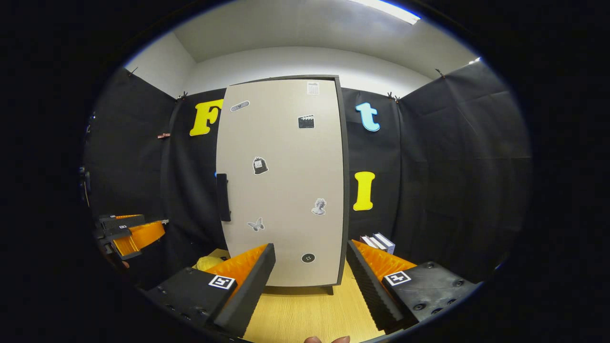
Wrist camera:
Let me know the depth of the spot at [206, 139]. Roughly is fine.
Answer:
About 35 inches.
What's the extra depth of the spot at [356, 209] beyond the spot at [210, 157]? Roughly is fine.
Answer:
About 8 inches.
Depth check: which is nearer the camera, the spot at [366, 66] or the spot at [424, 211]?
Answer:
The spot at [424, 211].
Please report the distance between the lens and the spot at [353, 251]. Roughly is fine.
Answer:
About 5 inches.
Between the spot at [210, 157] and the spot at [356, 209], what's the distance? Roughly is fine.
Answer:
About 45 inches.
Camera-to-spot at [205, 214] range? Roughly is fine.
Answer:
About 34 inches.
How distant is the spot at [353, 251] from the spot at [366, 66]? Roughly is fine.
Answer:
About 72 inches.
